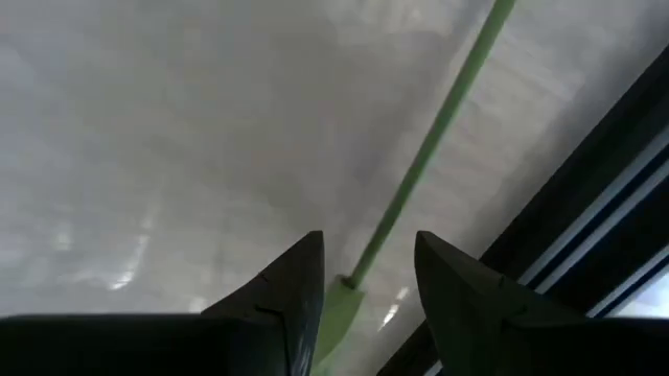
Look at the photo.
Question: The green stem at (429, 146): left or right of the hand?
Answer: right

